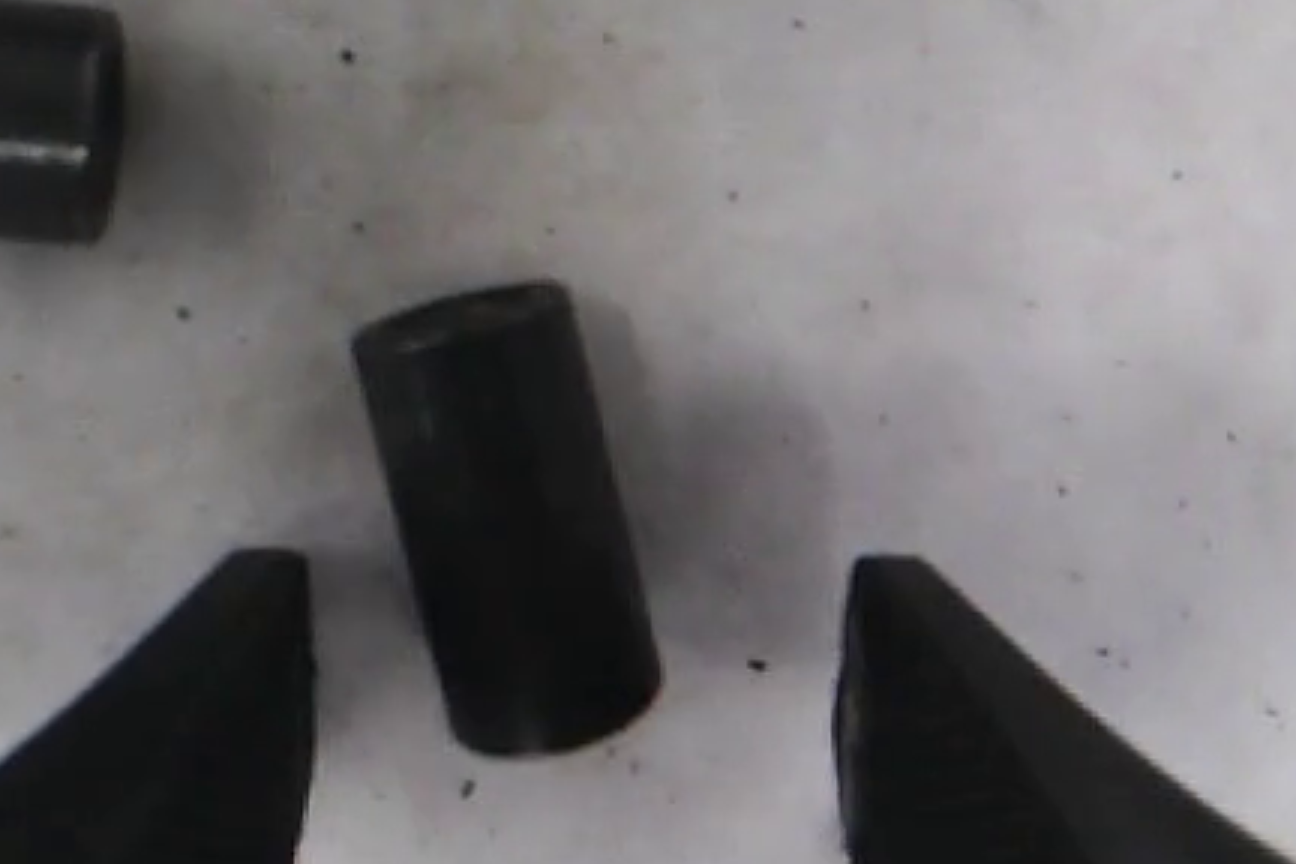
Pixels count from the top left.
Along its longest axis, how long is the short sleeve? In cm, please. Roughly is fine.
4
Along the viewing direction, how far away is the short sleeve? In cm, please. Roughly is fine.
11
